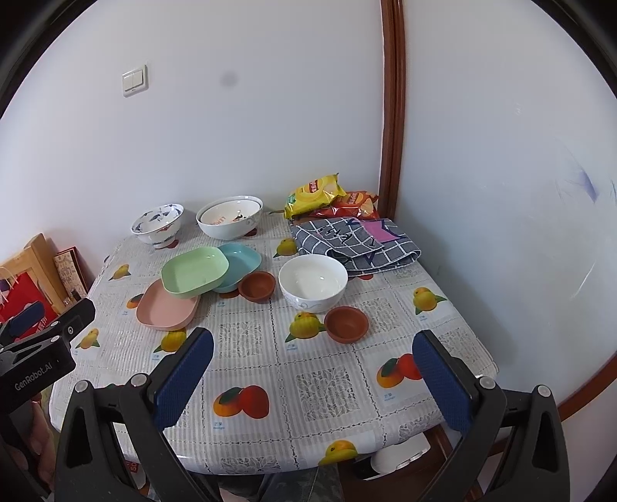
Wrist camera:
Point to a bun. no bun in this image
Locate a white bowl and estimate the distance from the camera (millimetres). column 312, row 282, 465 millimeters
